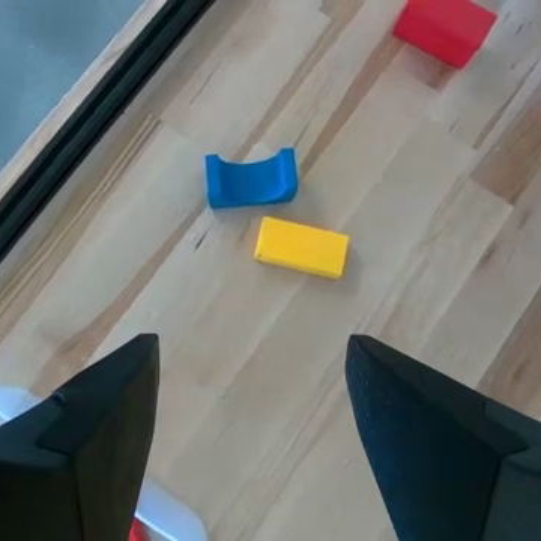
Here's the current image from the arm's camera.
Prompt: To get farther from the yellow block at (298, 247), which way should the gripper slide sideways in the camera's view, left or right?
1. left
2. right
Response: 1.

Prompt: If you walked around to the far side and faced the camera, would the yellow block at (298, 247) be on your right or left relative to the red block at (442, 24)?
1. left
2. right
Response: 2.

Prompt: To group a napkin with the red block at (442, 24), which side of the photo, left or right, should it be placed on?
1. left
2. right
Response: 2.

